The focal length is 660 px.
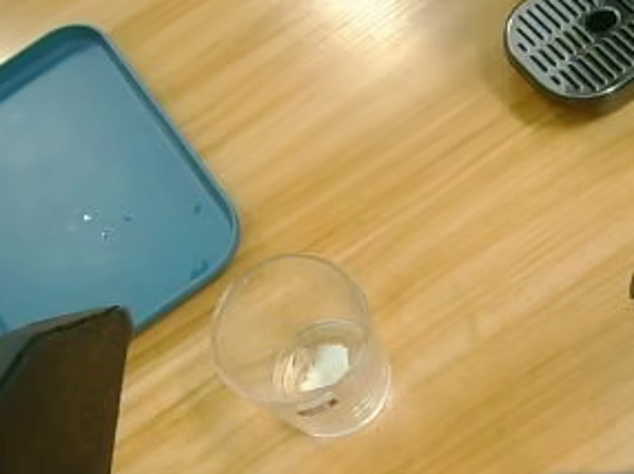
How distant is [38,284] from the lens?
0.431 meters

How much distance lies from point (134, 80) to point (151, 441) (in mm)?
245

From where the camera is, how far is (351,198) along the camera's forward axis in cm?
40.6

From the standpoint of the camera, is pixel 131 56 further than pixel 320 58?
Yes

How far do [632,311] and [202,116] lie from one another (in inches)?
11.66

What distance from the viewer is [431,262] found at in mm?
373

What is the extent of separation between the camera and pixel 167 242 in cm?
42.0

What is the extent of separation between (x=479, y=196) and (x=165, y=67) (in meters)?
0.240

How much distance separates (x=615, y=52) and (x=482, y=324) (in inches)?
6.74

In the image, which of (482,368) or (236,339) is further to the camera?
(236,339)

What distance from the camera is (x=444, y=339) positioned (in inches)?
13.73

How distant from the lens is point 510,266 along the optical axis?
35.9 cm

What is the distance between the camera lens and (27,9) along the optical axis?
54.9cm

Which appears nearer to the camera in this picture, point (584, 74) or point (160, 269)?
point (584, 74)

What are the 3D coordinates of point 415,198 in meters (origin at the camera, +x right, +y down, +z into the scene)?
(0.058, -0.023, 0.395)

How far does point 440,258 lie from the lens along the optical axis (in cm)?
37.3

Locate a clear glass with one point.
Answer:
[298,346]

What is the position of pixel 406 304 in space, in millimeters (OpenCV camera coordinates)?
(50, 37, 364)
